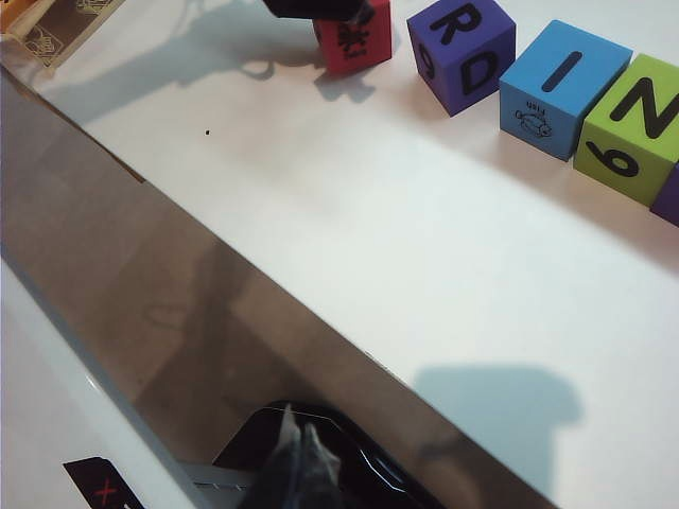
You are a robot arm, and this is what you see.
Moving the lime green block seen at (628,147) toward the red block seen at (350,47): is that a move to the left or to the right in this view? Format: JSON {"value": "left"}
To get the lime green block seen at (628,147) onto the red block seen at (350,47), is the required image direction down or up? Format: JSON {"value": "up"}
i'm wondering: would 40 centimeters forward take the fingertips past the lime green block seen at (628,147)? Format: JSON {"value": true}
